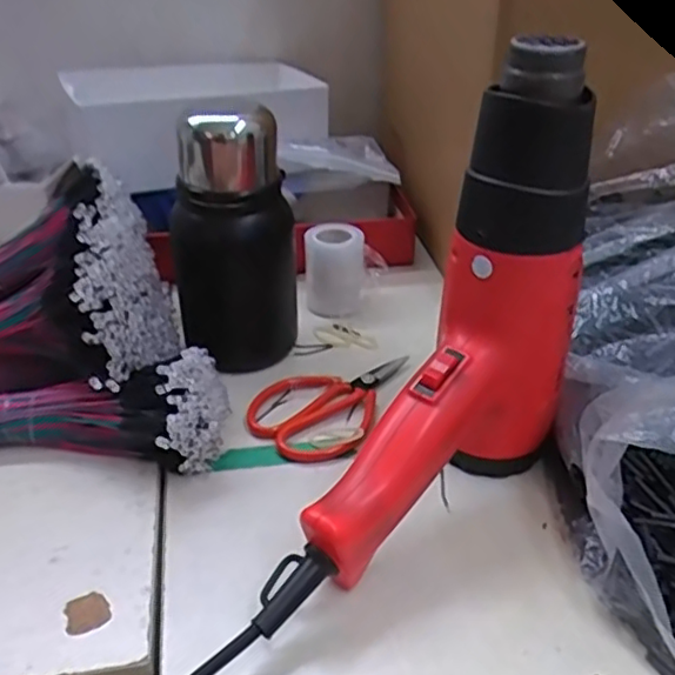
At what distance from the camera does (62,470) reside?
1.406 ft

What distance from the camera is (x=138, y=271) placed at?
0.447 metres

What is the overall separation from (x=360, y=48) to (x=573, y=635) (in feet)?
2.048

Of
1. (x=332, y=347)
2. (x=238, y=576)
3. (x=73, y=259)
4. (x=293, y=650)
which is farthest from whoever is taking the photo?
(x=332, y=347)

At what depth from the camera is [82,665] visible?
1.057 feet

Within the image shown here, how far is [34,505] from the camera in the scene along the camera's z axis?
403mm

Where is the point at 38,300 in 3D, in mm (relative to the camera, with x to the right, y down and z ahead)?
(-187, -23, 439)

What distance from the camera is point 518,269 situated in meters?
0.354

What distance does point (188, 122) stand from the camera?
0.435 metres

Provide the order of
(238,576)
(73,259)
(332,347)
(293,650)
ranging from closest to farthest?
(293,650), (238,576), (73,259), (332,347)

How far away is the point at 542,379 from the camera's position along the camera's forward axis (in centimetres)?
39.1

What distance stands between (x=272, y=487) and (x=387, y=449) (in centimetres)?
9.7

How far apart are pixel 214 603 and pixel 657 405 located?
23.2 centimetres

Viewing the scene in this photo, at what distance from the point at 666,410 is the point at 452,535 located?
14.3 cm

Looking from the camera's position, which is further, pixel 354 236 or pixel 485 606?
pixel 354 236

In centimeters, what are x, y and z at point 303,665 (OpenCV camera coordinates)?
(-1.6, 15.2, 32.7)

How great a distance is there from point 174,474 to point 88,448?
5.8 cm

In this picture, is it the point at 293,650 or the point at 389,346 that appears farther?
the point at 389,346

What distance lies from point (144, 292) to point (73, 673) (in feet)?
0.720

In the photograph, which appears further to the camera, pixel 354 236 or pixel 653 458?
pixel 354 236

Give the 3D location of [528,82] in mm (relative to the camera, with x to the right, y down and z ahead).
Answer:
(87, -116, 320)

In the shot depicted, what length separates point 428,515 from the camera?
1.306 feet

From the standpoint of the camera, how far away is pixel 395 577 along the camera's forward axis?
36.4 centimetres
